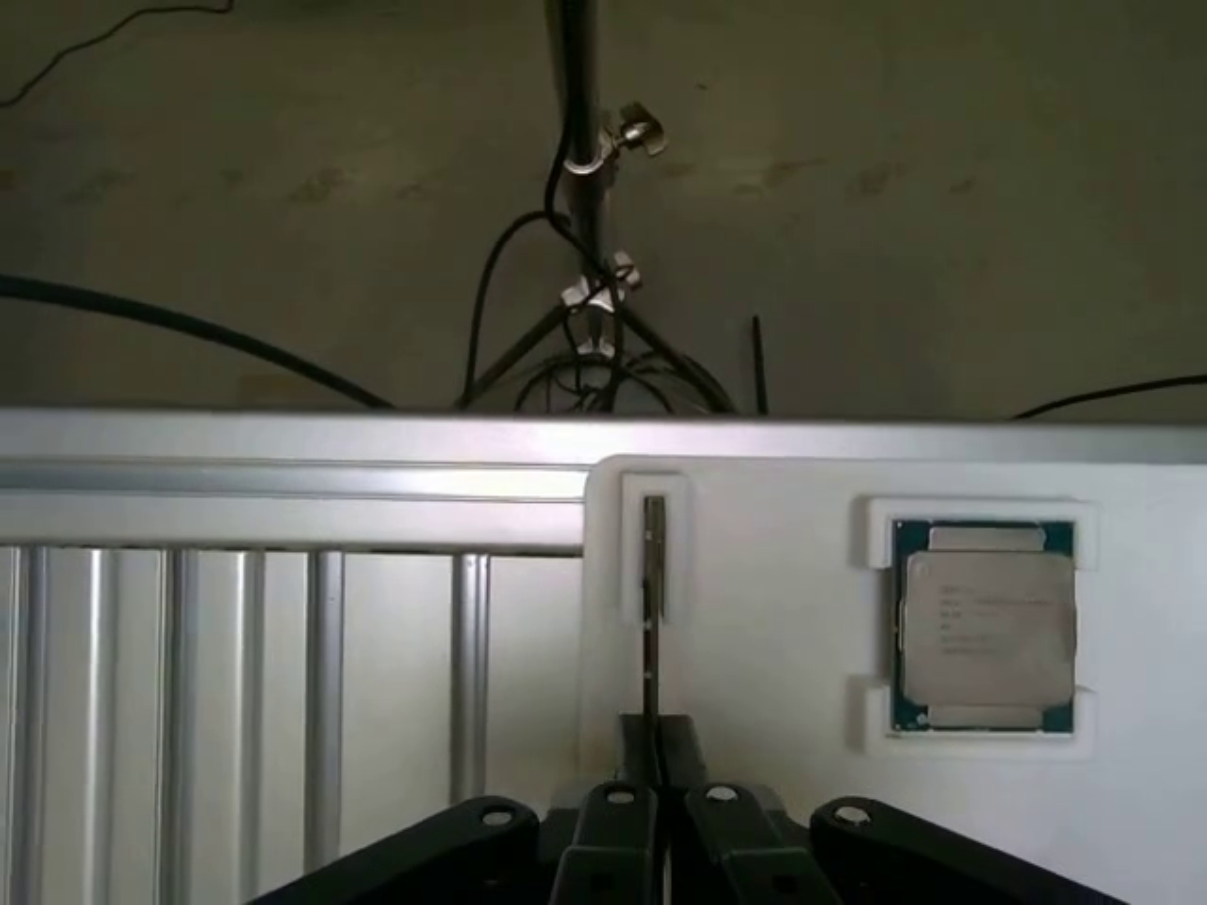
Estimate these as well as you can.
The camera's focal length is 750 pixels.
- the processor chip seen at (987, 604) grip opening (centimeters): 4
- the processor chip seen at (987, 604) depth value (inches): 7
